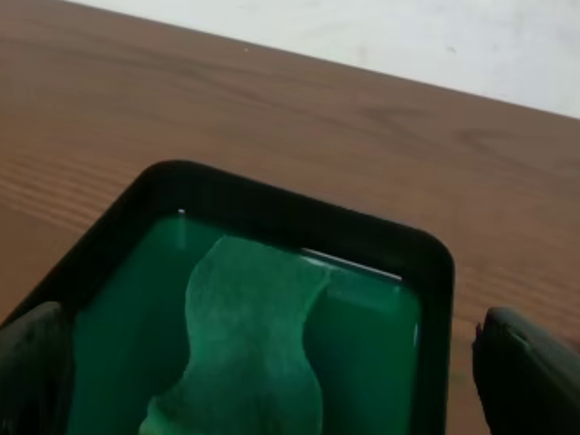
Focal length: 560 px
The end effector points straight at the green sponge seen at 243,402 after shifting 1.3cm to the left and 13.1cm down.
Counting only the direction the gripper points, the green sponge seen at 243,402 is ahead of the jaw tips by 9.1cm.
